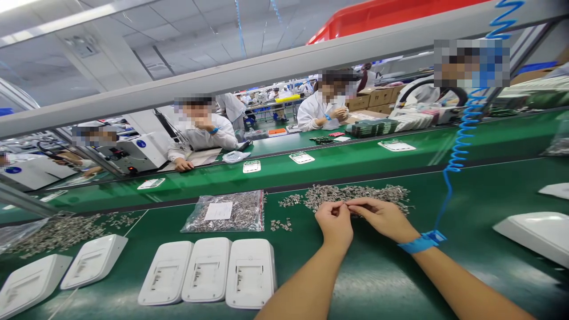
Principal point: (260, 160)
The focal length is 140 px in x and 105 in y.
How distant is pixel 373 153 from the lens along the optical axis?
1.148 m

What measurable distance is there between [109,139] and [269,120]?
418.3 centimetres

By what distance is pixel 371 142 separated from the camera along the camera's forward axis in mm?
1097

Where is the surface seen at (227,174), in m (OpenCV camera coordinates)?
(-0.294, 0.165, 1.253)

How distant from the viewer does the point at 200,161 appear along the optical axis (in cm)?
95.8

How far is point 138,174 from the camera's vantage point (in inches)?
38.66

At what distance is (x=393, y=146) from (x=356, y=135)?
210 millimetres

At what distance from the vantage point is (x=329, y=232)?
289mm

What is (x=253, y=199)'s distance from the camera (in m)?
0.488

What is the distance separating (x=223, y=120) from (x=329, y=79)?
781mm

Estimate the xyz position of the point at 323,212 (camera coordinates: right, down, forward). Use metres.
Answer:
(0.144, 0.155, 0.319)

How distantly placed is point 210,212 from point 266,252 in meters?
0.235

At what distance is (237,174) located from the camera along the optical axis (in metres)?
1.263

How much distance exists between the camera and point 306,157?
705 millimetres

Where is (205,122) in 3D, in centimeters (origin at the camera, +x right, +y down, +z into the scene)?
(-36.7, -33.7, 93.7)

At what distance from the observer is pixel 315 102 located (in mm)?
1035
